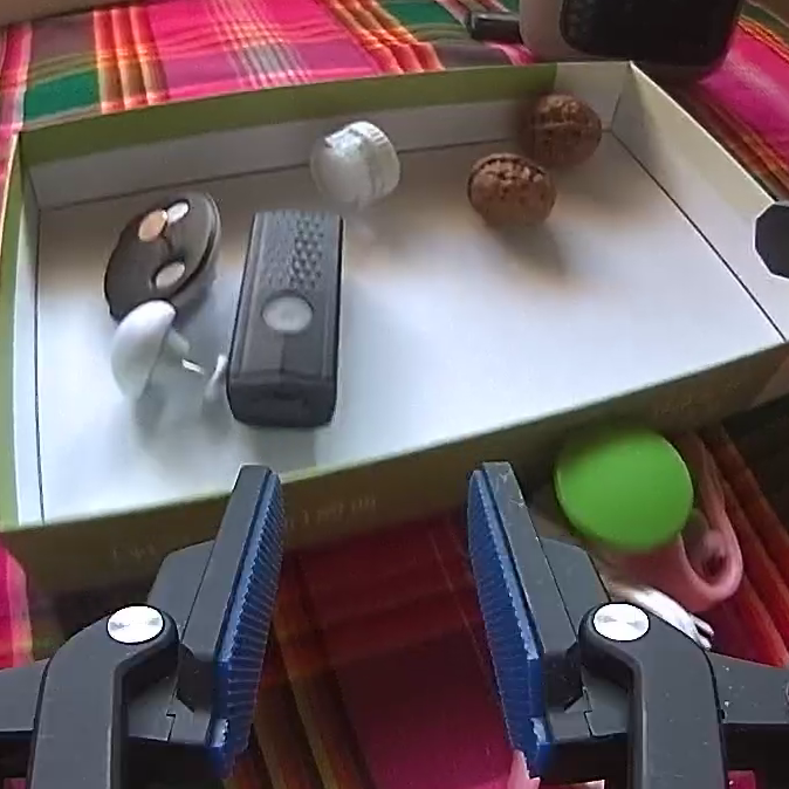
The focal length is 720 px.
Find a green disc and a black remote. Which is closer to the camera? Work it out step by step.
Green disc: pixel (622, 486), depth ≈ 14.5 cm
Black remote: pixel (285, 348), depth ≈ 17.3 cm
Compare the depths: 14.5 < 17.3
Closer: green disc
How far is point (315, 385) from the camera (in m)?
0.168
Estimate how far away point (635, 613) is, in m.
0.078
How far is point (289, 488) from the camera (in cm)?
13.7
